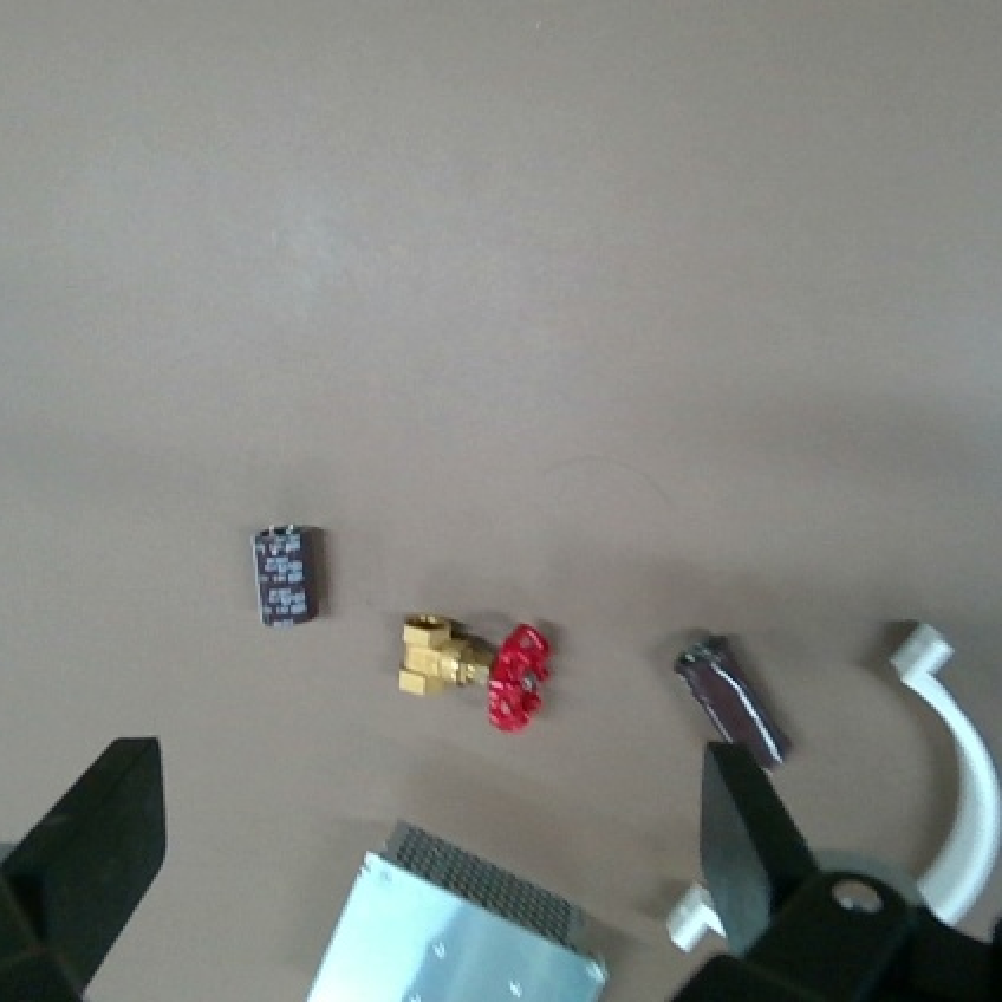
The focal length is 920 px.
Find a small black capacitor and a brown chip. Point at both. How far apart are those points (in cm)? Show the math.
Small black capacitor: at (284, 575), depth ≈ 46.1 cm
Brown chip: at (731, 693), depth ≈ 43.1 cm
Gap across the image ≈ 22.3 cm
Depth gap = 46.1 - 43.1 = 3.0 cm
Straight-line distance = √(gap across the image² + depth gap²) = √(22.3² + 3.0²) = 22.5 cm
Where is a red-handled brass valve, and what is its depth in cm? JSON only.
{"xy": [478, 665], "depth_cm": 44.8}
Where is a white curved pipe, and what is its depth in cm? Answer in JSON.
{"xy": [984, 799], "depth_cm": 41.7}
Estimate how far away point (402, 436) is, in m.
0.467
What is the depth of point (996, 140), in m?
0.407
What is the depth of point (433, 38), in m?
0.442
